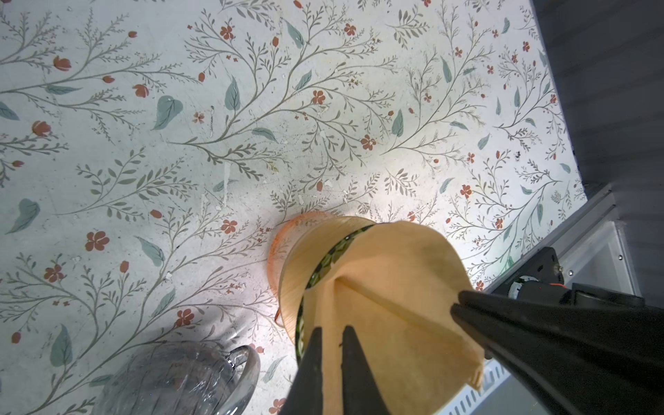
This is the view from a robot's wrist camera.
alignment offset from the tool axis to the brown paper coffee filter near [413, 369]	right: 0.046m, then down: 0.043m
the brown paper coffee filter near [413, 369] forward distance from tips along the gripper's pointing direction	0.014m
